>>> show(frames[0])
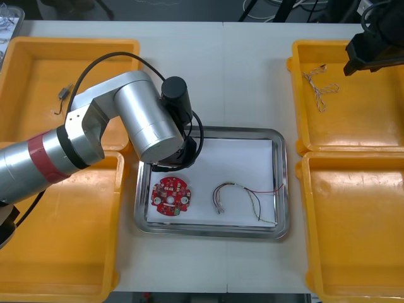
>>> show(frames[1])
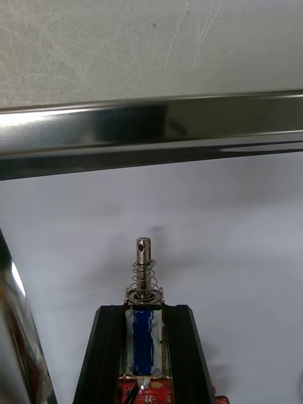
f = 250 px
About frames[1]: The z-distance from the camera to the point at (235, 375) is 14.9 cm.
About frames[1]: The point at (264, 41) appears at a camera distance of 9.1 cm.
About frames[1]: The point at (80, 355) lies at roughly 13.3 cm from the camera.
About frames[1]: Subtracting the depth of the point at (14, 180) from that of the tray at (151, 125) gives -2.6 cm.
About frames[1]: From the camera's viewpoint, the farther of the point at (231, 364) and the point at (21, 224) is the point at (231, 364).
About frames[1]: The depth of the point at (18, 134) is 7.0 cm.
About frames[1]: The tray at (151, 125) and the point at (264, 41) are 6.0 cm apart.
